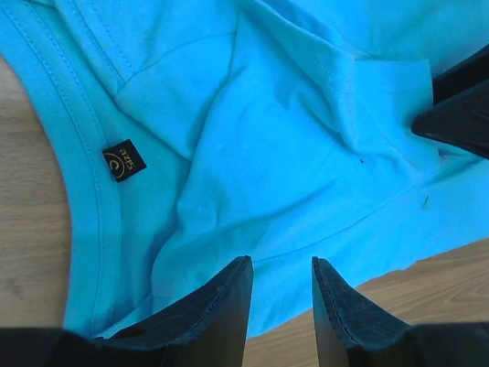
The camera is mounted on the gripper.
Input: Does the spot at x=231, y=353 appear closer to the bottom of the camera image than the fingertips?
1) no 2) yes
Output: 2
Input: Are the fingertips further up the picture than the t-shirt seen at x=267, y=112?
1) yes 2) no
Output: 2
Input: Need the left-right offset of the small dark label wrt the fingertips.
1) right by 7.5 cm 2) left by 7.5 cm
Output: 2
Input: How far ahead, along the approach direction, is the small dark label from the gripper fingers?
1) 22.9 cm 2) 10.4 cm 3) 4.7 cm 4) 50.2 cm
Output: 3
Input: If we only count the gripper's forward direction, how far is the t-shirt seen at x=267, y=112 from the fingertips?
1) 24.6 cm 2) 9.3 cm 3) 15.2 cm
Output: 2
